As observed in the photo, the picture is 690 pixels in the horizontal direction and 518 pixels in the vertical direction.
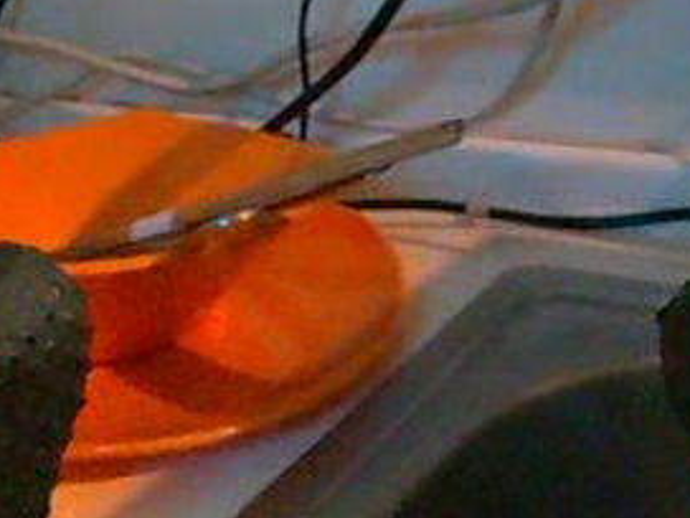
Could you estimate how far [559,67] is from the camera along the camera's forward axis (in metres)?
0.453

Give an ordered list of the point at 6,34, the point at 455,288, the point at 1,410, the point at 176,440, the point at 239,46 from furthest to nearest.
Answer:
the point at 6,34 → the point at 239,46 → the point at 455,288 → the point at 176,440 → the point at 1,410

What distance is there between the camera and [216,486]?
29.7cm

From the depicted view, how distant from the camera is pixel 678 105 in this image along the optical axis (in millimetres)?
433

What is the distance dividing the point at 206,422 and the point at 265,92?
249 millimetres

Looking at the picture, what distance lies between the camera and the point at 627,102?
17.49 inches

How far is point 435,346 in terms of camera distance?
0.371m

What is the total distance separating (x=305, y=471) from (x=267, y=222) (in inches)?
3.11

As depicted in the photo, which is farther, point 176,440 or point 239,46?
point 239,46

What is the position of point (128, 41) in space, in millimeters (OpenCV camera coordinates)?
(-125, -124, 567)

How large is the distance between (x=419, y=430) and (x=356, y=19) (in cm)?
23.0

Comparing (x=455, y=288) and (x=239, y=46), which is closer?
(x=455, y=288)

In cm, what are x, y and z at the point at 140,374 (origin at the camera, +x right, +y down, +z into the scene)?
(-7.2, 4.0, 35.2)

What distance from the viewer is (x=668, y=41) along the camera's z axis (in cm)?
42.3

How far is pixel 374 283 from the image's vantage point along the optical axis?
1.290 feet

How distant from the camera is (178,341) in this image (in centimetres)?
37.1

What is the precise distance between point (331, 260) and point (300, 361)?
67 millimetres
